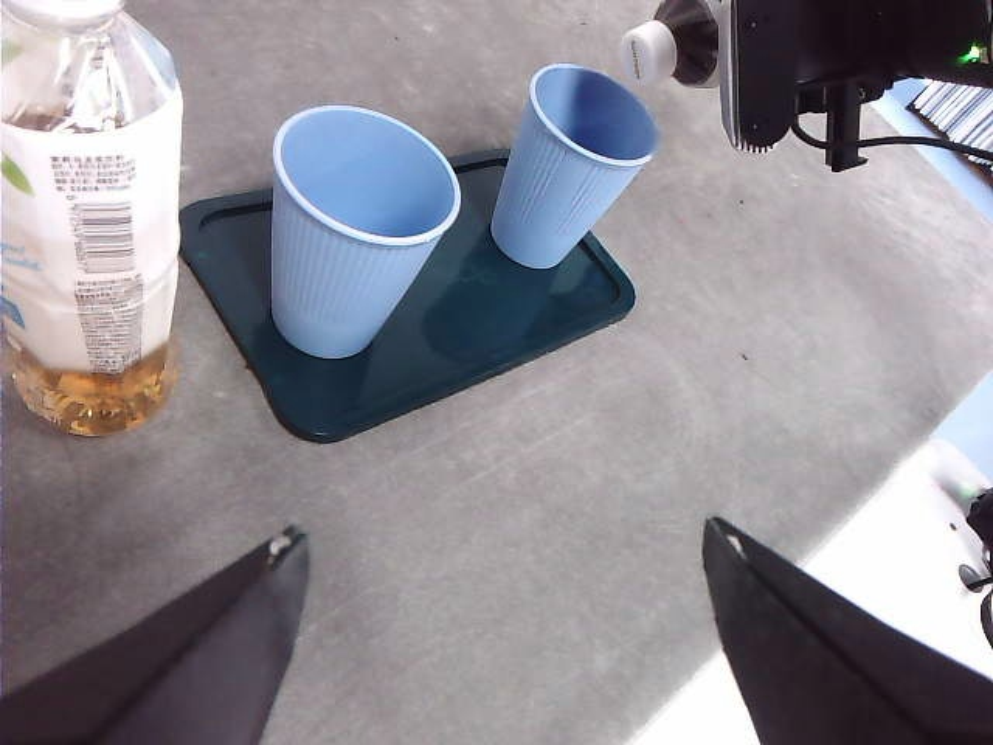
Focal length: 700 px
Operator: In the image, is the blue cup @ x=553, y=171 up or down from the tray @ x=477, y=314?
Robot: up
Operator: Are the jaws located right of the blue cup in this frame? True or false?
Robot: false
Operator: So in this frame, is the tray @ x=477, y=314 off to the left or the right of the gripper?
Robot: left
